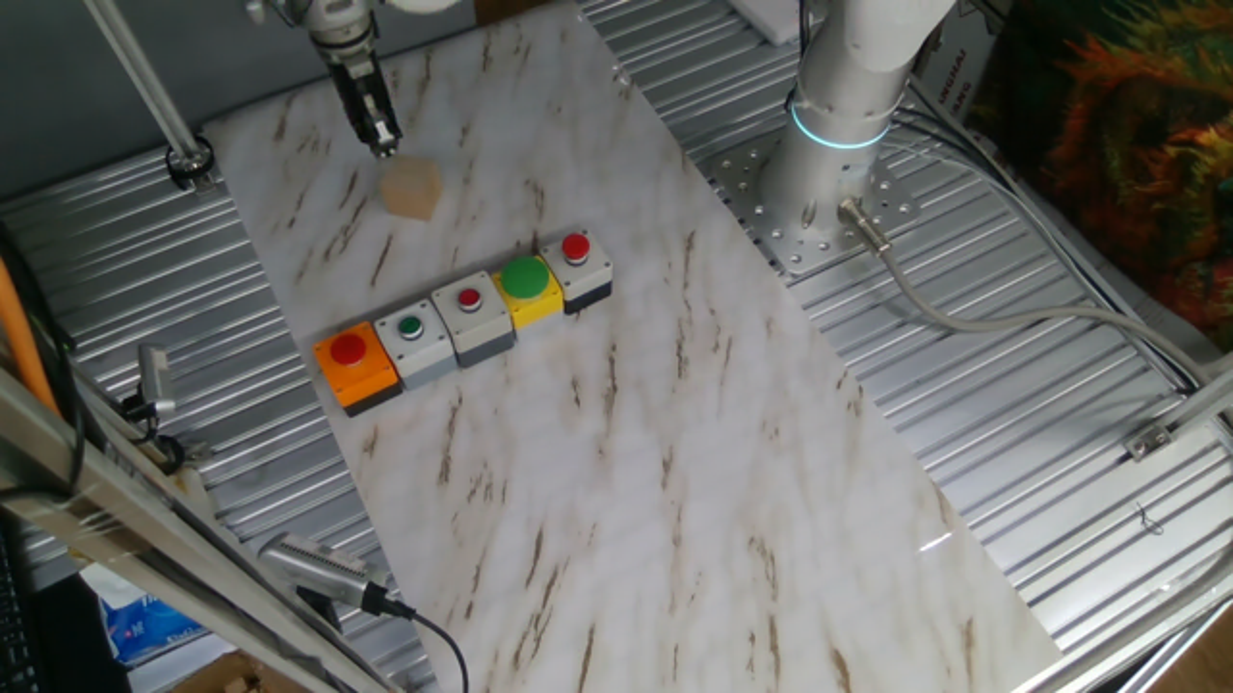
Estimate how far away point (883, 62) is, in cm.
97.4
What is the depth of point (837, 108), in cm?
104.2
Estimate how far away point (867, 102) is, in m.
1.03
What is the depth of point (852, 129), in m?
1.07
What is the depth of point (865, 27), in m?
0.93
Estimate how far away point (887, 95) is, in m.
1.03
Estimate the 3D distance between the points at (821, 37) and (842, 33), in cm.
5.0
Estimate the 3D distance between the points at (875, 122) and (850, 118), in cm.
3.8
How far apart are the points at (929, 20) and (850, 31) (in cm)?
8.1
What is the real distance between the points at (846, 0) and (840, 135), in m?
0.20
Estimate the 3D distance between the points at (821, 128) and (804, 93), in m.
0.05
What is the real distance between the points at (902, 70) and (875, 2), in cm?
12.7
